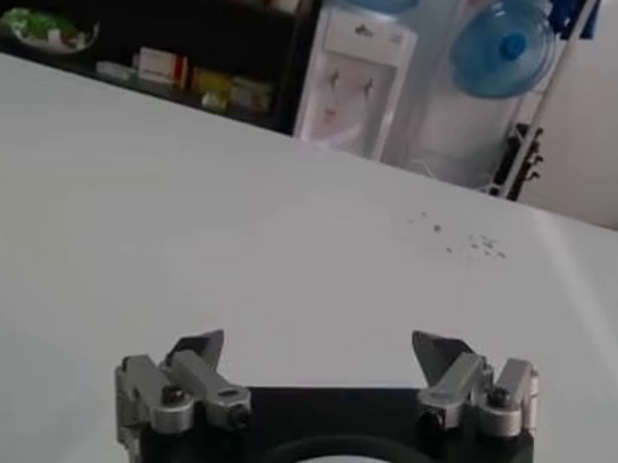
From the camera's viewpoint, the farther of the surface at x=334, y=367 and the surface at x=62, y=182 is the surface at x=62, y=182.
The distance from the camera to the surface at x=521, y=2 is 58.0 inches.
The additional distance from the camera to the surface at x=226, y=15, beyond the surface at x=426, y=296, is 55.7 inches.
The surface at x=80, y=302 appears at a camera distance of 12.3 inches.
